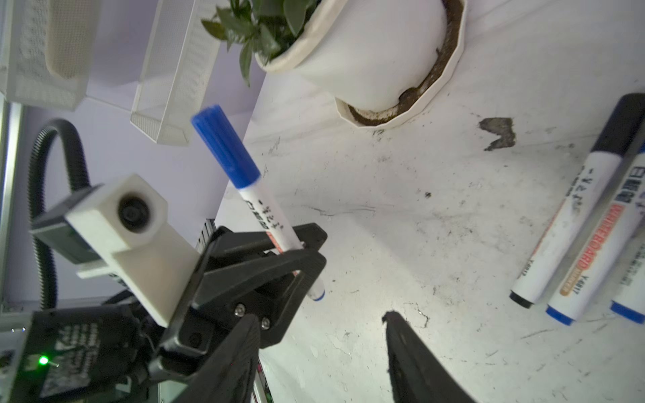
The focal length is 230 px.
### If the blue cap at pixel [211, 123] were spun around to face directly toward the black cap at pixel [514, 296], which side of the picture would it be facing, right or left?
Right

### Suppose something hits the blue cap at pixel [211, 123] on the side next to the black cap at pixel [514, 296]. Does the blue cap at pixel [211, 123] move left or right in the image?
Left

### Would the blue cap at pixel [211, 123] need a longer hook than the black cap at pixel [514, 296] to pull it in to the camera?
No

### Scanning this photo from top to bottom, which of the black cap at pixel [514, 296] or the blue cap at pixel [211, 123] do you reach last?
The black cap

